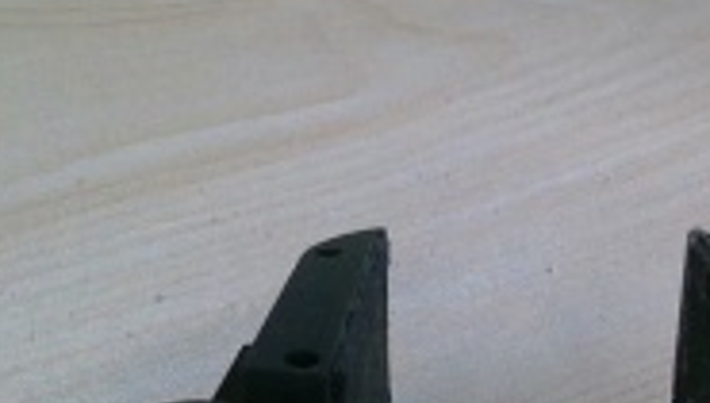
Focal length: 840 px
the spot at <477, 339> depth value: 13 cm.
